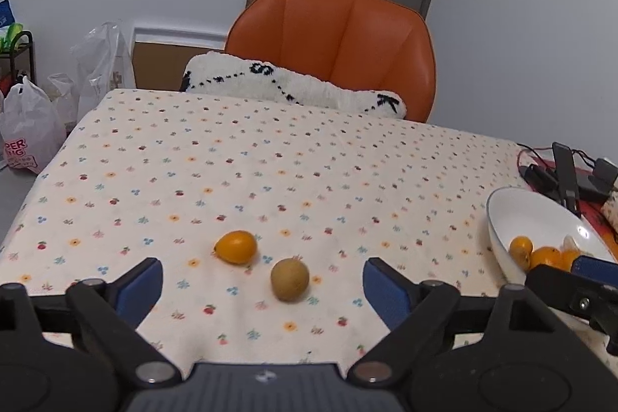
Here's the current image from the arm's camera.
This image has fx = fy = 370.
If I flick the white bowl at column 517, row 211 sideways toward whichever left-or-right border of the image is farthest, does it go left or right?
left
Which half of the photo could be discarded by mistake without losing the part of the white bowl at column 517, row 211, right or left?
left
